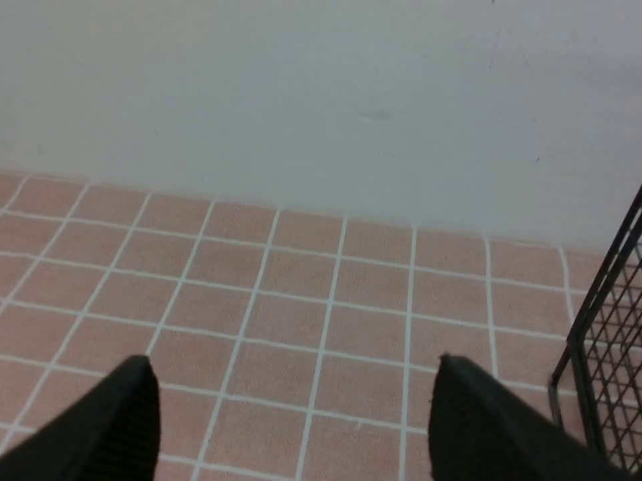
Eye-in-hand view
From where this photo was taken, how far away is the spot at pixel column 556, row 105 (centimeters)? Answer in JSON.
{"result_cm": 44.5}
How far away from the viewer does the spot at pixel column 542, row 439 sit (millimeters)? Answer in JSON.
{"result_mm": 86}
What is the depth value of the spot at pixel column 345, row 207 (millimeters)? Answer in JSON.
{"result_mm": 532}
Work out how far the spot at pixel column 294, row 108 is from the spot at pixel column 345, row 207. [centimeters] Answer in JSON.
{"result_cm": 10.3}
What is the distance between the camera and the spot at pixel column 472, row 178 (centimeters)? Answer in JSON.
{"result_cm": 49.4}
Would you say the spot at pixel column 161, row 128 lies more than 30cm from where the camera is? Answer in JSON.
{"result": true}
